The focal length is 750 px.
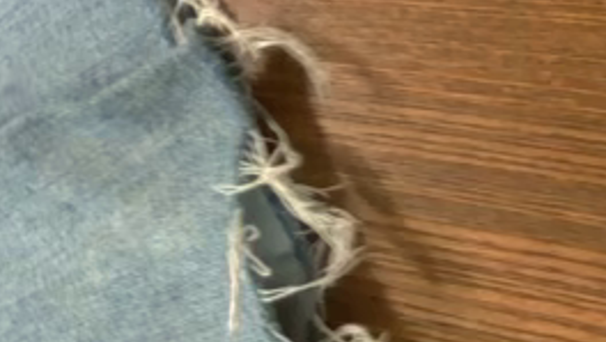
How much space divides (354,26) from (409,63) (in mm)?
16

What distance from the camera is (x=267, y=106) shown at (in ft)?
0.592

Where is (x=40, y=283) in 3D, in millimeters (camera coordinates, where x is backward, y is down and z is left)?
(-202, 29, 67)

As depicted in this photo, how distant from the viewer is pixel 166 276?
188mm

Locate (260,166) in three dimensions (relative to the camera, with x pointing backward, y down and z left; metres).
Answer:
(-0.180, -0.001, 0.009)

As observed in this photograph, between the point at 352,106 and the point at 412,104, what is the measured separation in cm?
1.4

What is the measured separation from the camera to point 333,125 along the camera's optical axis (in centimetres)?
17.3

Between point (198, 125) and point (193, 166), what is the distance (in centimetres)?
1.0

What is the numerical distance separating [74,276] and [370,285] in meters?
0.079

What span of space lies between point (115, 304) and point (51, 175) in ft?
0.126

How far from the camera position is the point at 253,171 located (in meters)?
0.180

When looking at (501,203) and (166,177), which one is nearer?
(501,203)

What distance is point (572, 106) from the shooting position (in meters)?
0.152

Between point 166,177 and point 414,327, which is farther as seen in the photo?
point 166,177

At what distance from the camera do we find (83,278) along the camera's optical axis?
0.197 meters

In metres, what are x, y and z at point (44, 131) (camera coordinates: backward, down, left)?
(-0.205, -0.010, 0.067)

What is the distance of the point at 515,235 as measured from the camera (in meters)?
0.155

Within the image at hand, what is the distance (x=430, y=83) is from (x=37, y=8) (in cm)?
11.0

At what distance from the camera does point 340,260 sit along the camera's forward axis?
17.0cm

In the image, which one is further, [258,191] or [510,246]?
[258,191]

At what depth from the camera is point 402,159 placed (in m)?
0.166
